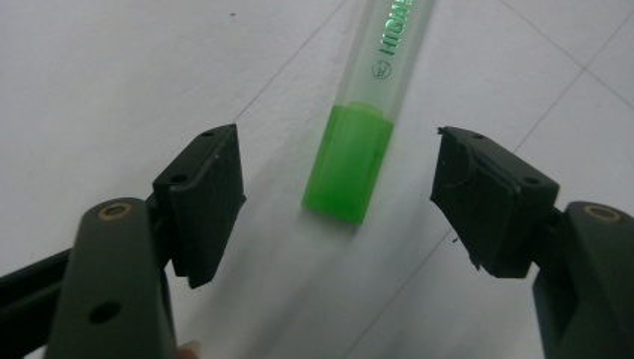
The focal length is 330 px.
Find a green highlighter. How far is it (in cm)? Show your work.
Pixel: (364, 114)
Edge pixels: (338, 94), (396, 113)
Size in pixels = √((396 - 338)² + (113 - 94)²) = 61 px
Physical size ≈ 2.3 cm
Distance = focal length · physical size / size in pixels = 330 · 2.3 / 61 = 12.4 cm
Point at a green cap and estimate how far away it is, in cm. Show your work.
Pixel: (355, 139)
Edge pixels: (331, 214), (366, 106)
Size in pixels = √((366 - 331)² + (214 - 106)²) = 114 px
Physical size ≈ 4.1 cm
Distance = focal length · physical size / size in pixels = 330 · 4.1 / 114 = 11.9 cm
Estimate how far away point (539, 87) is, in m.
0.132
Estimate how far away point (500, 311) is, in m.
0.126
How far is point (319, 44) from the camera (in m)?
0.132
